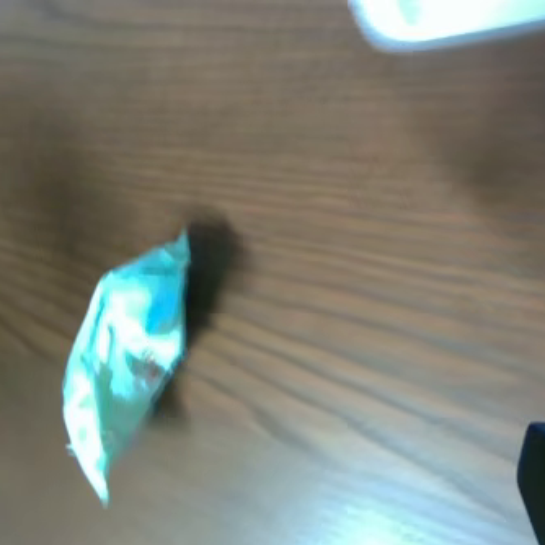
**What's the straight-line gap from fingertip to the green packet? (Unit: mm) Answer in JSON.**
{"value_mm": 151}

